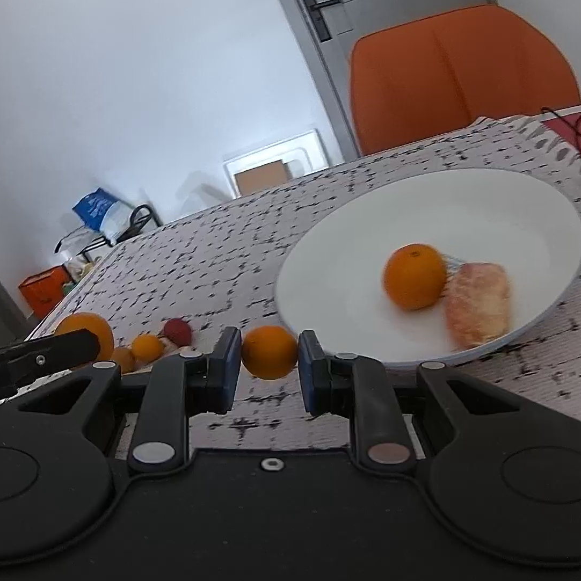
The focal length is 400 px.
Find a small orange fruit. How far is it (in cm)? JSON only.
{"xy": [414, 273], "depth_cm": 22.6}
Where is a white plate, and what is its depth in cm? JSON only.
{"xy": [513, 220], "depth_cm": 24.6}
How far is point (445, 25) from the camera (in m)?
0.672
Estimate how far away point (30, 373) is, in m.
0.142
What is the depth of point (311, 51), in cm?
152.9
